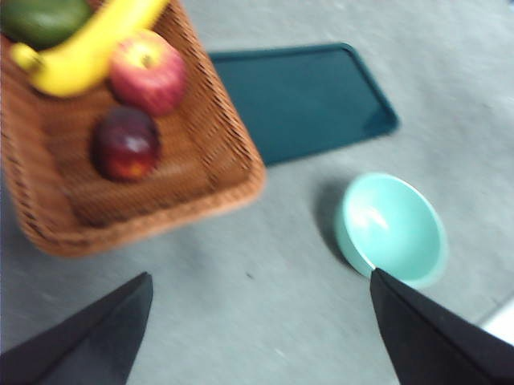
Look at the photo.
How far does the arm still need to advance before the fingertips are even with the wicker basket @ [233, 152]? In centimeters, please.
about 24.1 cm
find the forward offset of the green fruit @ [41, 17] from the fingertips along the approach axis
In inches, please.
about 10.4 in
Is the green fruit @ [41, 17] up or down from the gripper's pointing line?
up
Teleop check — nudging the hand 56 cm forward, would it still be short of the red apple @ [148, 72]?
nope
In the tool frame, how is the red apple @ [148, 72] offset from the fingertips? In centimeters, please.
left 10.4 cm, up 5.7 cm, forward 24.1 cm
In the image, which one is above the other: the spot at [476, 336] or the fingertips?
the fingertips
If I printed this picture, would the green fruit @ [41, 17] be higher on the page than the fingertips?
yep
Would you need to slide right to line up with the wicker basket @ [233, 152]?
nope
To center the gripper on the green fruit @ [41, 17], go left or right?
left
